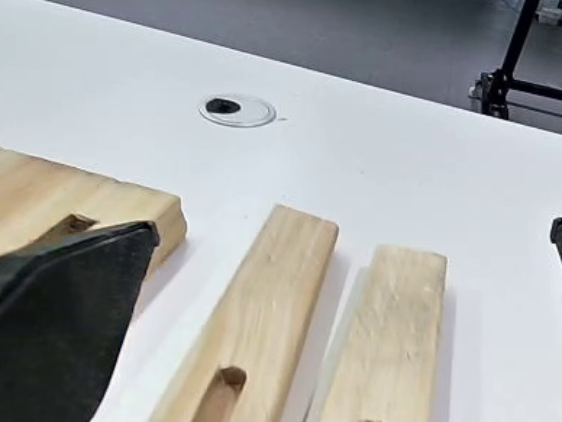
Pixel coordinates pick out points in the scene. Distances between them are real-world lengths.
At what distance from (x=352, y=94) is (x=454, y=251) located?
0.720 ft

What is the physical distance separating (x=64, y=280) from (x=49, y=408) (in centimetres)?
1.8

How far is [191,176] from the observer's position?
0.284 metres

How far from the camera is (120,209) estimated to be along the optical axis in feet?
0.679

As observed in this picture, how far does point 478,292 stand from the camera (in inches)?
8.49

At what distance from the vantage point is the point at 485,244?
248mm

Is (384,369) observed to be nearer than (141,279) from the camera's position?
No

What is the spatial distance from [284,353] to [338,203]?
0.131 m

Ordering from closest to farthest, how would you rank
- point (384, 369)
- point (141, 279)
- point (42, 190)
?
1. point (141, 279)
2. point (384, 369)
3. point (42, 190)

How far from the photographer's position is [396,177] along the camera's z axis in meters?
0.301

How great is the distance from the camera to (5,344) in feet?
0.198

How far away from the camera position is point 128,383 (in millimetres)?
171

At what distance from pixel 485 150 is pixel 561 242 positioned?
28.8cm

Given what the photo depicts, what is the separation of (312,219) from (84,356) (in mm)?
151

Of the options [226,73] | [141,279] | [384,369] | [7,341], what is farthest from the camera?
[226,73]

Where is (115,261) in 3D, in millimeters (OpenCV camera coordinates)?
(-30, 9, 86)

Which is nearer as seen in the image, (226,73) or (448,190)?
(448,190)

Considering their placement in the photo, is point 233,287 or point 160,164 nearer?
point 233,287

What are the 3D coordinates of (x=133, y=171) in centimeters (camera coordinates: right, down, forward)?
(-8.9, -2.4, 28.4)

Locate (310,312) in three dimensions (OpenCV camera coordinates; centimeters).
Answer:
(1.2, 4.1, 17.9)

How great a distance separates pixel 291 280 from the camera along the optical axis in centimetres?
18.5

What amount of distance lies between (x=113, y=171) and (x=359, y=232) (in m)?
0.154

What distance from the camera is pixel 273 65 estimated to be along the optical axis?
17.78 inches
